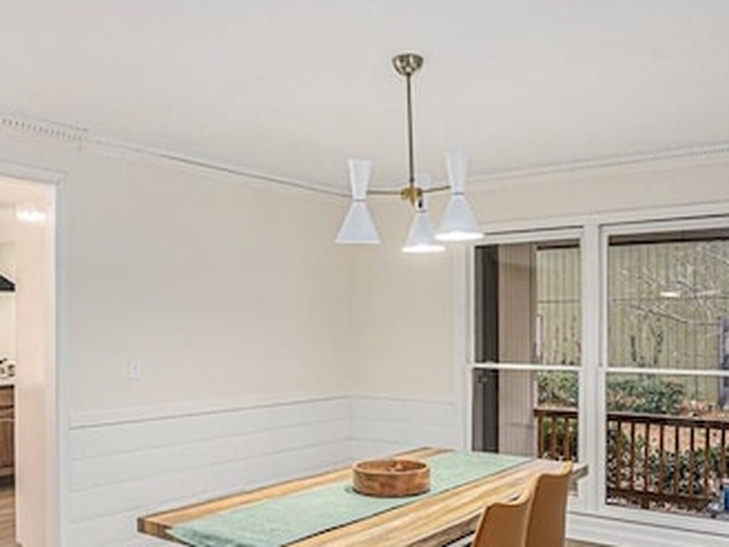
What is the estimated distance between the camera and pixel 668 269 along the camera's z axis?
466 centimetres

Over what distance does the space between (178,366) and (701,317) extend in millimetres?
3210

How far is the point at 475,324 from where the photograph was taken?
5.42 metres

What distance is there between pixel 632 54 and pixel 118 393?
10.4 ft

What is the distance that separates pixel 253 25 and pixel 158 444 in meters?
2.73

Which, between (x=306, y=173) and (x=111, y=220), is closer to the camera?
(x=111, y=220)

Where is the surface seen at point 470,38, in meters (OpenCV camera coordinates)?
(0.39, -0.84, 2.75)

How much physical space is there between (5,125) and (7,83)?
0.58 m

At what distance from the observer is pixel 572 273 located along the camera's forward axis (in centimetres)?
502

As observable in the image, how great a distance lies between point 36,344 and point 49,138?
1.18 meters

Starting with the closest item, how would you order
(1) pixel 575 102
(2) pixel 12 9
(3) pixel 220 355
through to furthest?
(2) pixel 12 9 → (1) pixel 575 102 → (3) pixel 220 355

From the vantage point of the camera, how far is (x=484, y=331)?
5.42 metres

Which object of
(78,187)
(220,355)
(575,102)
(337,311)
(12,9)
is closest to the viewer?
(12,9)

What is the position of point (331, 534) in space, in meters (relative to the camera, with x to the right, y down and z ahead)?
(-0.11, 0.84, 2.40)

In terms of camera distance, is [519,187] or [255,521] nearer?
[255,521]

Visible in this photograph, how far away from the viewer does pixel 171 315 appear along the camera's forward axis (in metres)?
4.63

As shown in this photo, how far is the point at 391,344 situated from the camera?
5.78m

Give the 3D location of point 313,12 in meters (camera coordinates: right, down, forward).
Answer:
(-0.17, -0.86, 2.54)

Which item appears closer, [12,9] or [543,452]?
[12,9]

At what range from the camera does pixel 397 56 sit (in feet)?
9.63

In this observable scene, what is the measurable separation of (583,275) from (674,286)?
0.57m

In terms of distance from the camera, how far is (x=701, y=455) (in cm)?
454

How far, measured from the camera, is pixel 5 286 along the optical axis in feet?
19.9
